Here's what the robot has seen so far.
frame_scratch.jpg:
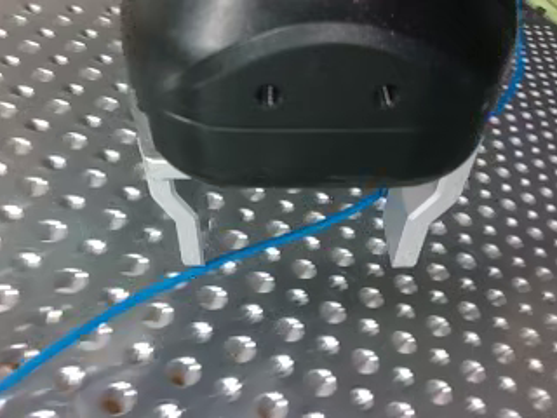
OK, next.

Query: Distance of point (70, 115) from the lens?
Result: 8.1 in.
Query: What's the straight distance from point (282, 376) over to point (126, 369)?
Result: 1.9 in.
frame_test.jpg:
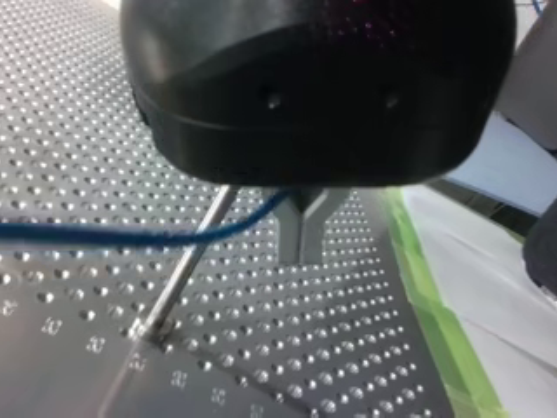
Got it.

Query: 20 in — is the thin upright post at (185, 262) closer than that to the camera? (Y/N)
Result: Y.
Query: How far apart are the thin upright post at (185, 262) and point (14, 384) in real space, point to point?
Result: 3.3 in.
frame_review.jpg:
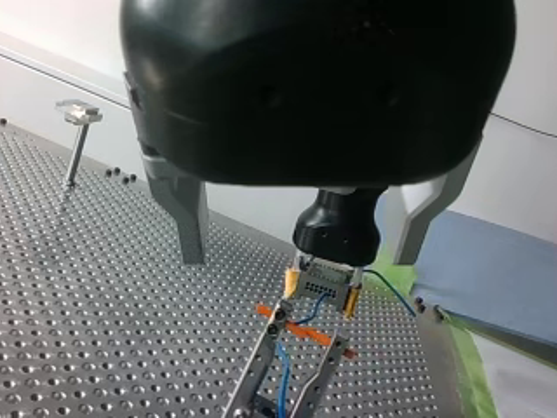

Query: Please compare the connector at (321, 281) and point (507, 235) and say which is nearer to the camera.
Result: The connector at (321, 281).
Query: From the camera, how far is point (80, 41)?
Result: 51.5 in.
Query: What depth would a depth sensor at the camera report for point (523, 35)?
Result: 51.5 in.
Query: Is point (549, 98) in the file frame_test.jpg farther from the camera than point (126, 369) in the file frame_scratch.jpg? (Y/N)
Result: Y.
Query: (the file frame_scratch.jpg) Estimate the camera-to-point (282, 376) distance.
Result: 6.5 in.
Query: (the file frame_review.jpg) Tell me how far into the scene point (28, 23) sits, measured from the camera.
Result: 51.1 in.
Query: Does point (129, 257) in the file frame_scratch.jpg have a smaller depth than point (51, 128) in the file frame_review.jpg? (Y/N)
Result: Y.
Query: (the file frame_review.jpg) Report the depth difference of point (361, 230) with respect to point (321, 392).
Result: 8.9 in.
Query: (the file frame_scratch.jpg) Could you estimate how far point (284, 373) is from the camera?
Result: 6.5 in.
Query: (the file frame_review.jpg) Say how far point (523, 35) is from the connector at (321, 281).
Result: 44.2 in.
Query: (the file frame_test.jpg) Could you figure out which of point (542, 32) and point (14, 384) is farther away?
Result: Point (542, 32).
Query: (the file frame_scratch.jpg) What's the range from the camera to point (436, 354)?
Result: 7.6 in.
